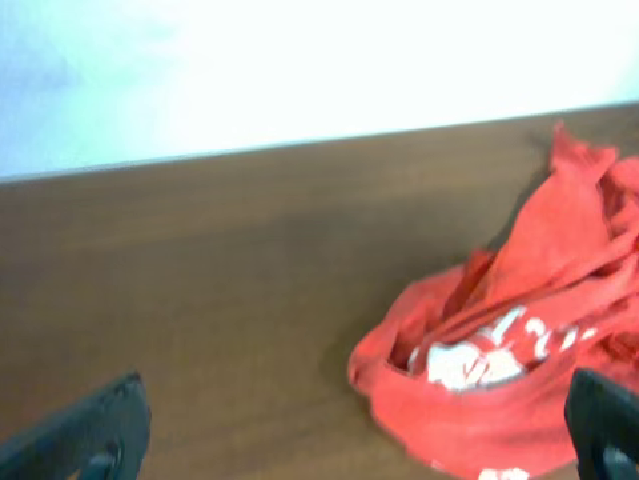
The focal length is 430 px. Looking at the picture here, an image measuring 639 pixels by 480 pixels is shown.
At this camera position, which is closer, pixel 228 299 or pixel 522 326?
pixel 522 326

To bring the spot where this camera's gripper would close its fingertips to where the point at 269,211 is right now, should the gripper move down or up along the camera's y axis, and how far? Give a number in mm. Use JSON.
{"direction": "up", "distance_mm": 69}

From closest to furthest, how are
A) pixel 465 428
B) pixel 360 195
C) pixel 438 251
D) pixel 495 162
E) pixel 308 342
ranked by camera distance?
pixel 465 428 < pixel 308 342 < pixel 438 251 < pixel 360 195 < pixel 495 162

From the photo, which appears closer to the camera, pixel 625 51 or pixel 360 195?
pixel 360 195

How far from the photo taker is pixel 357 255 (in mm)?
487

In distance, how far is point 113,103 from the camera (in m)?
0.542

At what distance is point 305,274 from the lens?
0.471 m

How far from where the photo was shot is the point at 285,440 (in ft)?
1.164

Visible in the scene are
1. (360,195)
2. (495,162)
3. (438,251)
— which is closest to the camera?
(438,251)

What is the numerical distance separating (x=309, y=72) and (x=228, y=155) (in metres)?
0.160

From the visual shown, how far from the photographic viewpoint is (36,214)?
0.543 m

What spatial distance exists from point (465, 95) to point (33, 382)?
62.2cm

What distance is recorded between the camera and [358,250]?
19.41 inches

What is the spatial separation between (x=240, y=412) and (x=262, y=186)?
0.293 meters

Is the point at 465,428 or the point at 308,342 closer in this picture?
the point at 465,428

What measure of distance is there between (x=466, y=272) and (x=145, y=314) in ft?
1.069

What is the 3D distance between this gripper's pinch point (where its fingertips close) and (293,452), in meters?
0.289

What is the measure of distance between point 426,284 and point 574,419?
0.351 meters

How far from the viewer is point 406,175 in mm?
581

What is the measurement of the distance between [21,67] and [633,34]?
0.813 meters

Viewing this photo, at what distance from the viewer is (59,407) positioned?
0.382 m

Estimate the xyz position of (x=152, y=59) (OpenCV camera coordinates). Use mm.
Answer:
(-190, -207, 514)

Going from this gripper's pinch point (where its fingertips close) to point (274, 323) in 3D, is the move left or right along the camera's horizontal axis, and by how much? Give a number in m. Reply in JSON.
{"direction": "left", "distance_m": 0.051}

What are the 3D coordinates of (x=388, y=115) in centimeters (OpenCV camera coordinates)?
(10.1, -18.2, 62.7)

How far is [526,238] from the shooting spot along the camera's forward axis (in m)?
0.464

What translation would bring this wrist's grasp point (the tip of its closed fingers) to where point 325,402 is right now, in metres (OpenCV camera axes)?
(-0.002, 0.106, 0.280)

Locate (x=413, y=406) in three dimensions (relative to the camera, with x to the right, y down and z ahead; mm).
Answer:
(75, 132, 336)
